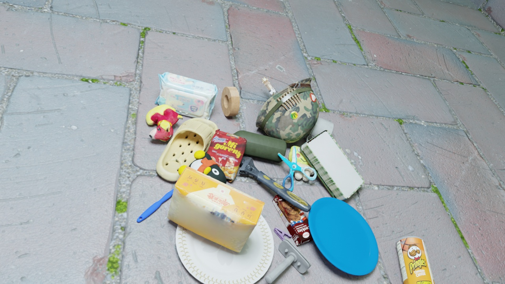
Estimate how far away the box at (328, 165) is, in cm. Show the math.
Opposite edges: (312, 138), (352, 194)
Actual size ≈ 21.0 cm
Apparent size = sqrt((352 - 312)^2 + (194 - 138)^2) = 69 px
Focal length ≈ 360 px
Depth = focal length * actual size / apparent size = 360 * 21.0 / 69 = 109.6 cm
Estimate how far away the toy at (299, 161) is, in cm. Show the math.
Opposite edges: (295, 145), (306, 182)
Actual size ≈ 11.6 cm
Apparent size = sqrt((306 - 295)^2 + (182 - 145)^2) = 39 px
Depth = focal length * actual size / apparent size = 360 * 11.6 / 39 = 107.1 cm
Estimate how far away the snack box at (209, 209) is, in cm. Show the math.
Opposite edges: (173, 189), (254, 228)
Actual size ≈ 20.4 cm
Apparent size = sqrt((254 - 173)^2 + (228 - 189)^2) = 90 px
Depth = focal length * actual size / apparent size = 360 * 20.4 / 90 = 81.6 cm
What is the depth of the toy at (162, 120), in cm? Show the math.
Opposite edges: (164, 104), (164, 141)
Actual size ≈ 10.7 cm
Apparent size = 141 - 104 = 37 px
Depth = focal length * actual size / apparent size = 360 * 10.7 / 37 = 104.1 cm
